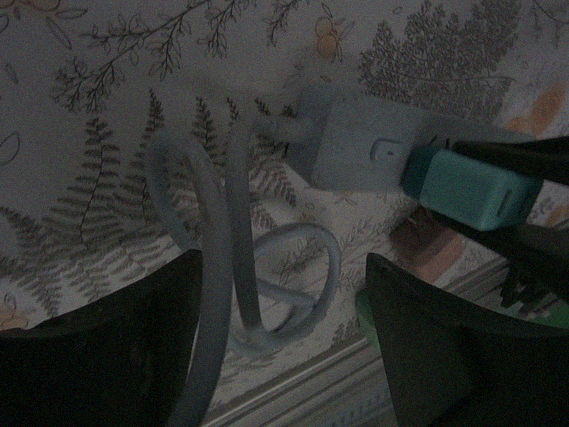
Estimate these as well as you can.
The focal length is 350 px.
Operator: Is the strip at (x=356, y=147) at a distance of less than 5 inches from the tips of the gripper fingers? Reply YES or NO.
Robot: YES
